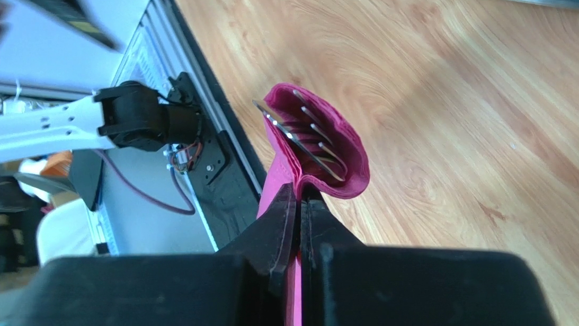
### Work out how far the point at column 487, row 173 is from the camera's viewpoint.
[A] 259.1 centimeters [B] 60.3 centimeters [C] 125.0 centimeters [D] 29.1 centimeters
D

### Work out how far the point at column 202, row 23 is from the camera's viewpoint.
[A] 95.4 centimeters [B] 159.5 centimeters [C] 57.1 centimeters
C

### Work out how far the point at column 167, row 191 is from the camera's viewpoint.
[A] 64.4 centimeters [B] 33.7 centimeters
A

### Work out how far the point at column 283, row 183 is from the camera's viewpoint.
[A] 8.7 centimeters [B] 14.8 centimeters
B

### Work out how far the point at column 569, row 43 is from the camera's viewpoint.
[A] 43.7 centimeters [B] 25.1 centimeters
B

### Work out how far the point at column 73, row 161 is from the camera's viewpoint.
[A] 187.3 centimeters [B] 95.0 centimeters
B

